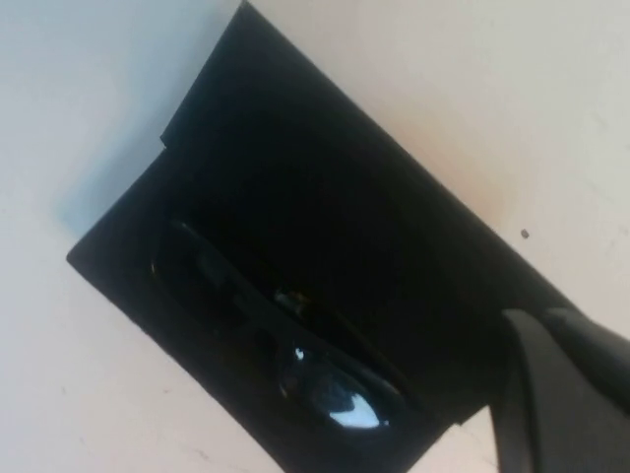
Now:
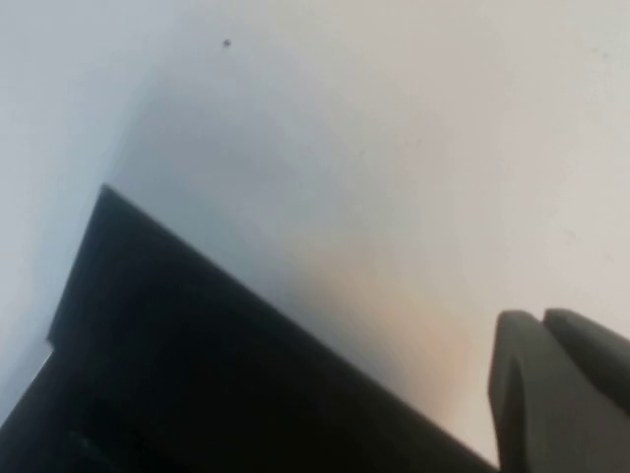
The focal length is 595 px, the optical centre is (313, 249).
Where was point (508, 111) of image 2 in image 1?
[576, 16]
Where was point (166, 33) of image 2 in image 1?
out of view
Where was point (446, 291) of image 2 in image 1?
[496, 163]
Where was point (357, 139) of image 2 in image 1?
[441, 18]
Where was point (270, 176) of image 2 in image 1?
[357, 40]
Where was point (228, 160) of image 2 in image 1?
[322, 19]
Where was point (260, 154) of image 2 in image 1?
[351, 18]
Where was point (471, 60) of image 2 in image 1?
out of view
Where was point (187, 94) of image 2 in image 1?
out of view
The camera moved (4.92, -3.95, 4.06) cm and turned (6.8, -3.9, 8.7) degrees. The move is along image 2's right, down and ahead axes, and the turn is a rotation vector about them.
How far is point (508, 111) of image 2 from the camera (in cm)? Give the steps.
In image 1: (576, 16)
Lens distortion: small
Corrected for the turn = (576, 16) rotated by (-6.8, 3.9, -8.7) degrees = (580, 49)
Parallax in x = 580 - 508 = 72 px
Pixels from centre = 580 - 313 = 267 px
Depth = (focal length × move right - pixels from centre × move ahead) / parallax = (595 × 4.92 - 267 × 4.06) / 72 = (2927.4 - 1084.02) / 72 = 1843.38 / 72 = 25.6 cm
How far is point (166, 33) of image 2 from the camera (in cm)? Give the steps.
In image 1: out of view, so can't triangulate
Estimated depth ≈ 28.5 cm
